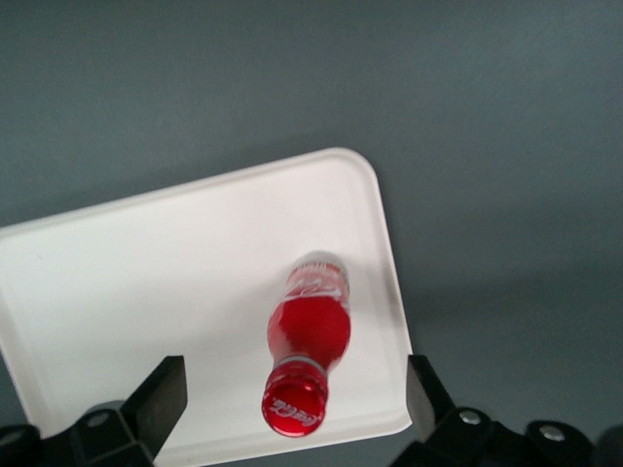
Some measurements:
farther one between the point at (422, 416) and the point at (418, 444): The point at (422, 416).
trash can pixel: Not in frame.
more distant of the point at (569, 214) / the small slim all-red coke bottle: The point at (569, 214).
